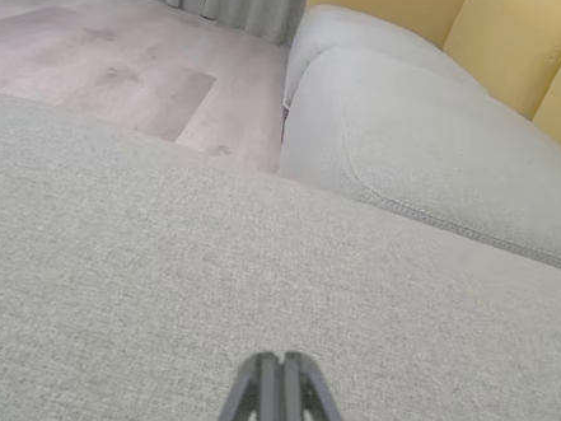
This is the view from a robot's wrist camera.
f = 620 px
**Question:** I'd like the distance from the camera to the spot at (x=223, y=146). Report lengths in feet.
**Answer:** 5.7 ft

**Question:** In this image, is the spot at (x=403, y=82) over 3.1 ft away from the camera? Return a boolean.
**Answer:** True

**Question:** Which has the larger distance to the camera, the spot at (x=42, y=14) or the spot at (x=472, y=327)?
**Answer:** The spot at (x=42, y=14)

**Question:** Which is the far one, the spot at (x=367, y=40) or the spot at (x=351, y=3)?
**Answer:** The spot at (x=351, y=3)

**Question:** More than 2 ft between the camera and the spot at (x=311, y=106)? Return a boolean.
**Answer:** True

**Question:** Between the spot at (x=367, y=40) and the spot at (x=472, y=327), how far is it? Report lengths in feet.
**Answer:** 5.3 ft

**Question:** Determine the distance from the spot at (x=311, y=106) to the spot at (x=223, y=146). Report lengths in feet.
**Answer:** 1.8 ft

